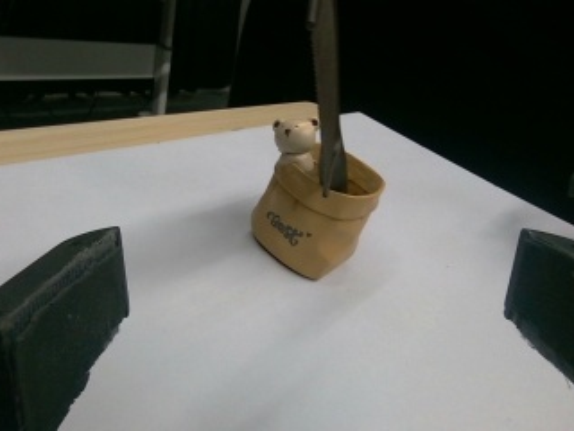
point (54, 78) to point (311, 306) depth separation - 121.7 cm
sensor-to-point (244, 322) distance - 24.3 cm
point (334, 209) depth (from camera) - 25.5 cm
distance camera to point (452, 246) - 39.1 cm
